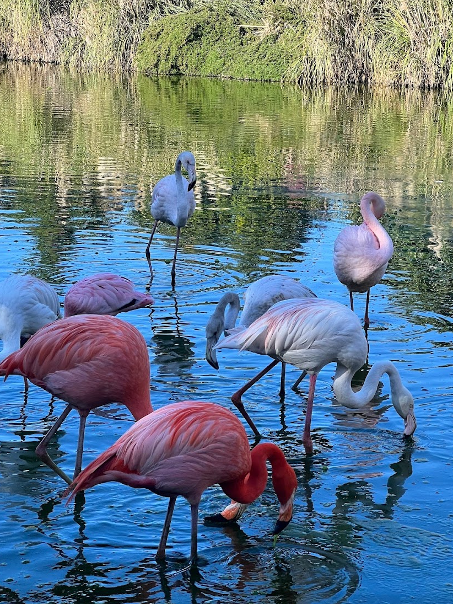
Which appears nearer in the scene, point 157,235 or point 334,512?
point 334,512

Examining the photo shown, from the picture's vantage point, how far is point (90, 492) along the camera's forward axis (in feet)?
14.6

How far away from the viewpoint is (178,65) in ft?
93.9

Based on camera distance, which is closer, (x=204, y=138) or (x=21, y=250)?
(x=21, y=250)

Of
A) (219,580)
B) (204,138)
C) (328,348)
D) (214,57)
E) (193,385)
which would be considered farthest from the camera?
(214,57)

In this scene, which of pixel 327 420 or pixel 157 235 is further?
pixel 157 235

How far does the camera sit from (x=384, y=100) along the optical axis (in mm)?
21630

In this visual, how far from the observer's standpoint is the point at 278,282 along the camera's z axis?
19.0 ft

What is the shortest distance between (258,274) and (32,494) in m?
4.04

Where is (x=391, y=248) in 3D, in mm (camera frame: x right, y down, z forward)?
(1202, -391, 6824)

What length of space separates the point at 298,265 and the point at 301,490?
13.6 feet

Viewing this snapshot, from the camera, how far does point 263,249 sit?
9.03 meters

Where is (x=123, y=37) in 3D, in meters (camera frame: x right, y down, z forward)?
(-3.15, -8.10, 28.93)

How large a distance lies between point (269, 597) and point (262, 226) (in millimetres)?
6772

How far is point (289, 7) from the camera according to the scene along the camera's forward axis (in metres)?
25.8

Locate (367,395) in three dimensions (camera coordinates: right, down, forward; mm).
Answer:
(735, 484, 4844)

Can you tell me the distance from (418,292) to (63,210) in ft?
14.6

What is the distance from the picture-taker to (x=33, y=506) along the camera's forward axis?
427cm

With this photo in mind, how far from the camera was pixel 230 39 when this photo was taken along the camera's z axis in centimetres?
2760

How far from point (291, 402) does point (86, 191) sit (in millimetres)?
6643

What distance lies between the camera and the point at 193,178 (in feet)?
27.8

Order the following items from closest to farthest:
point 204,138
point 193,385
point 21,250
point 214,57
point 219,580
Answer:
point 219,580 → point 193,385 → point 21,250 → point 204,138 → point 214,57

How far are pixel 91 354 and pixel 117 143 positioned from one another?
11961 millimetres
